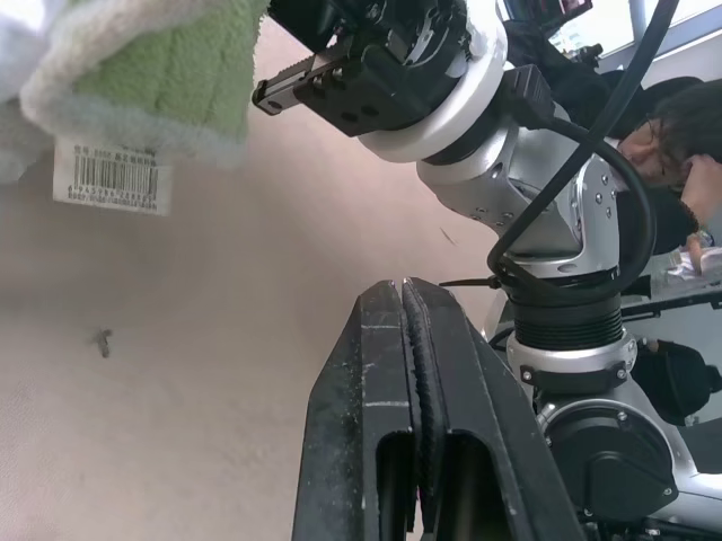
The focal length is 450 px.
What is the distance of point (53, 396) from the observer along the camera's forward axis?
0.136 metres

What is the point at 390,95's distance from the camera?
13.4cm

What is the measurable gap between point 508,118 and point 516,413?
0.132m

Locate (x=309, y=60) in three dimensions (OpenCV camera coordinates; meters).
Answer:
(-0.017, -0.071, 0.147)

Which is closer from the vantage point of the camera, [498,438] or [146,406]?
[498,438]

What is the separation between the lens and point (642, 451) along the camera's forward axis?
206 mm

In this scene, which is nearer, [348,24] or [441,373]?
[441,373]

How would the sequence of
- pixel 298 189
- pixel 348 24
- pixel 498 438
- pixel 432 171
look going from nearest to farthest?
pixel 498 438
pixel 348 24
pixel 432 171
pixel 298 189

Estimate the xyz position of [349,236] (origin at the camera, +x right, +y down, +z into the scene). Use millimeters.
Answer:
(-8, -23, 279)

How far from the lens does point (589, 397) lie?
21.7 centimetres

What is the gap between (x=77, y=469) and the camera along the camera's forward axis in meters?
0.135

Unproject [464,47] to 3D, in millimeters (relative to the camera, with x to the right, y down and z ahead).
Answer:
(32, -71, 140)

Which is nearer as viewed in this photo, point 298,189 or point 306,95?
point 306,95

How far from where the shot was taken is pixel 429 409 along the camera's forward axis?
0.061 meters

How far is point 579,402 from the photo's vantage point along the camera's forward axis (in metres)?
0.215

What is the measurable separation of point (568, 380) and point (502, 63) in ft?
0.497

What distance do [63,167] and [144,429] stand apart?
89 mm

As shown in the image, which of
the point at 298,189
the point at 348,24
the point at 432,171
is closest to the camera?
the point at 348,24

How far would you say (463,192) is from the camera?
187 millimetres

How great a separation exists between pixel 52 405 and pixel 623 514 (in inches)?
9.75

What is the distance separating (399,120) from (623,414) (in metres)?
0.172

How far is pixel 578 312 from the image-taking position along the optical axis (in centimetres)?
21.1
